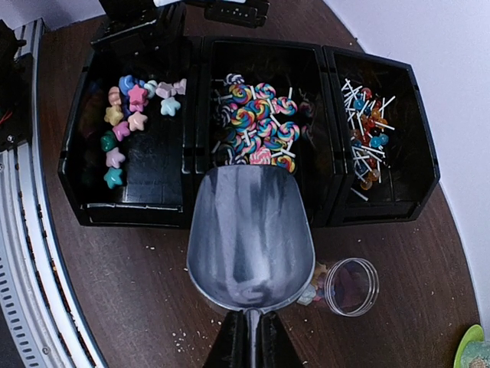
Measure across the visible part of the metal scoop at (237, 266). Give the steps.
Actual size ≈ 5.6 cm
Endpoints: (187, 266), (313, 266)
Size in pixels = 313 - 187 = 126 px
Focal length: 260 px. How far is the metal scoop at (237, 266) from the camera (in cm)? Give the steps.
Distance = focal length · actual size / size in pixels = 260 · 5.6 / 126 = 11.6 cm
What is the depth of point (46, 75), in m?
0.333
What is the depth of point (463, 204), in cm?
44.7
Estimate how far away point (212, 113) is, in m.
0.267
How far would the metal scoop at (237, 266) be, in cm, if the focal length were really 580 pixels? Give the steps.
Distance = focal length · actual size / size in pixels = 580 · 5.6 / 126 = 25.8 cm
